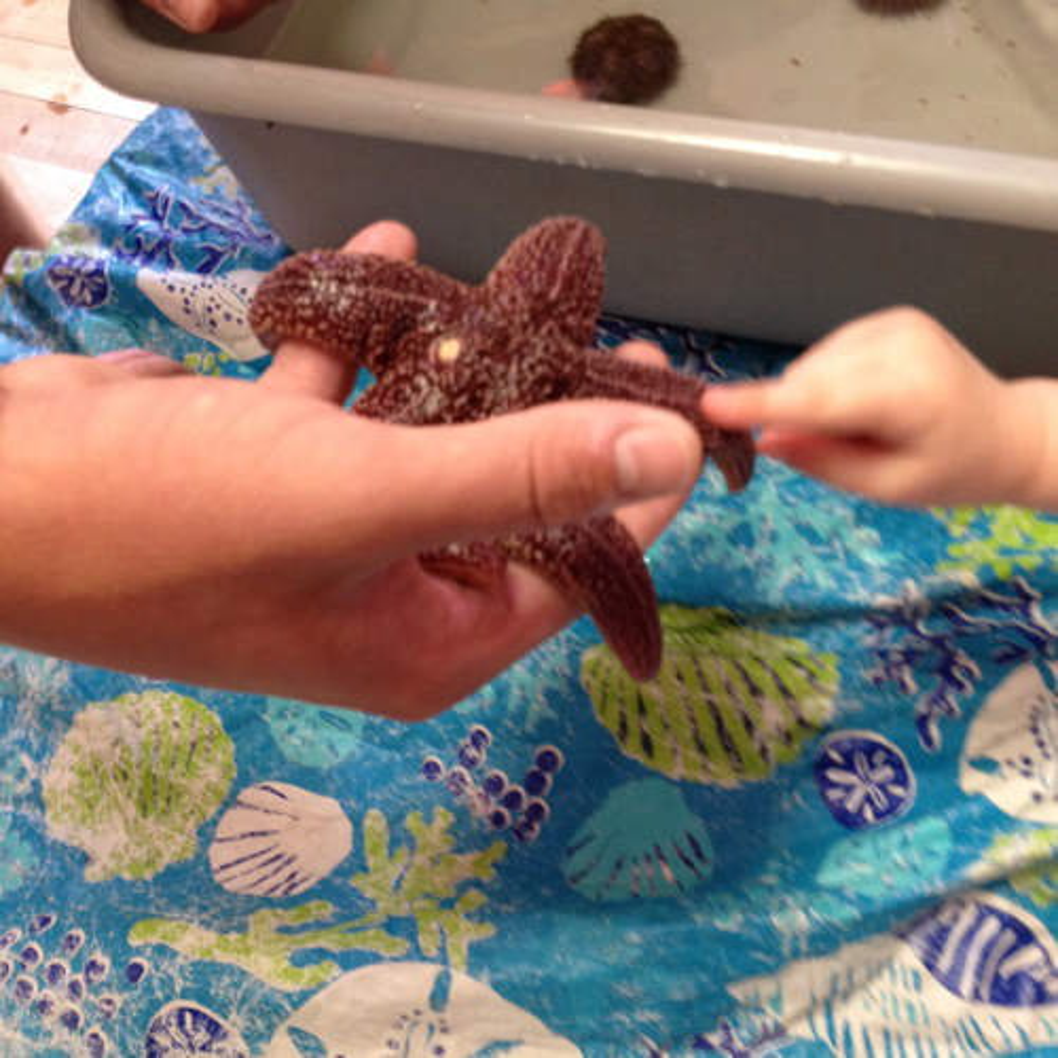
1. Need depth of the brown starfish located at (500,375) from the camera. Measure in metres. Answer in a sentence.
From the lens, the brown starfish located at (500,375) is about 0.187 metres away.
